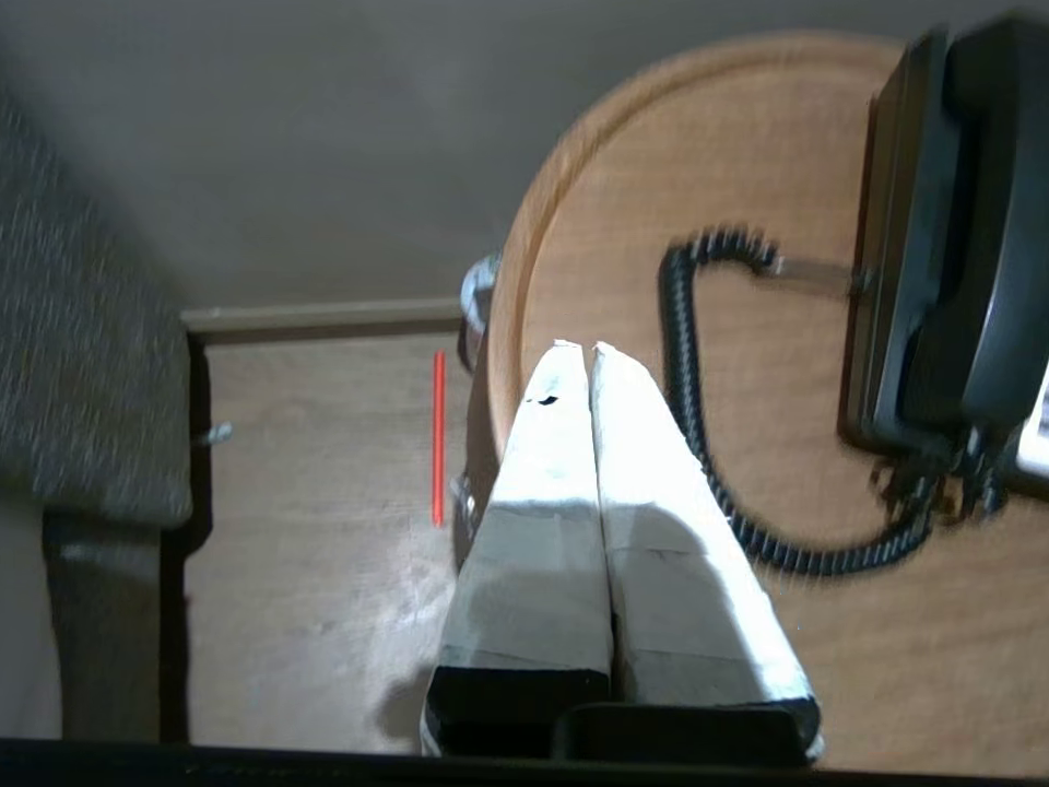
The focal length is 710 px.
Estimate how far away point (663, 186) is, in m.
0.349
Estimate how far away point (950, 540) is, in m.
0.336
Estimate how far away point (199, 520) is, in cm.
83.4
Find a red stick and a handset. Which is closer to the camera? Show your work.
Red stick: pixel (437, 384), depth ≈ 94.4 cm
Handset: pixel (981, 342), depth ≈ 27.6 cm
Compare the depths: 27.6 < 94.4
Closer: handset
